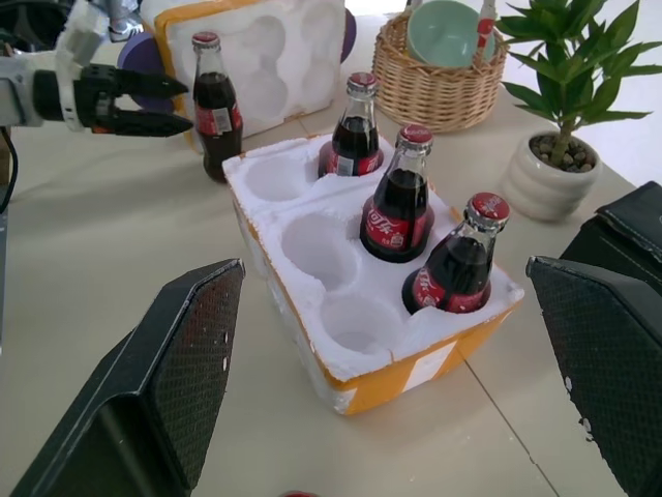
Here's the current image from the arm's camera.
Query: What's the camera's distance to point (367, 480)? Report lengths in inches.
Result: Point (367, 480) is at a depth of 12.9 in.
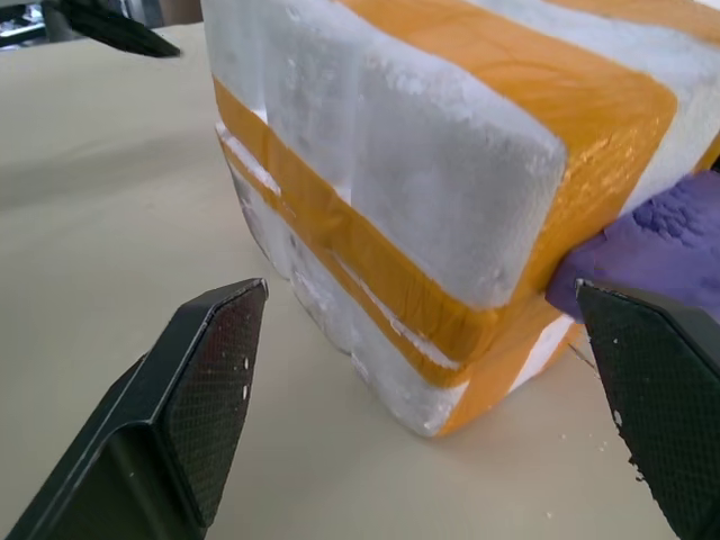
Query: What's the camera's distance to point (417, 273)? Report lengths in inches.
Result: Point (417, 273) is at a depth of 6.6 in.
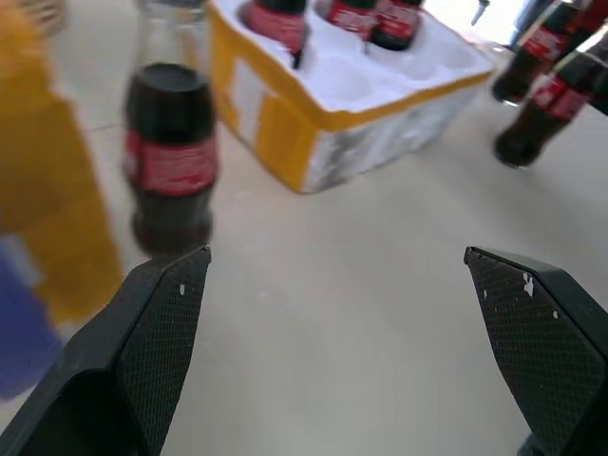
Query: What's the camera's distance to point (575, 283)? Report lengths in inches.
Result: Point (575, 283) is at a depth of 2.9 in.
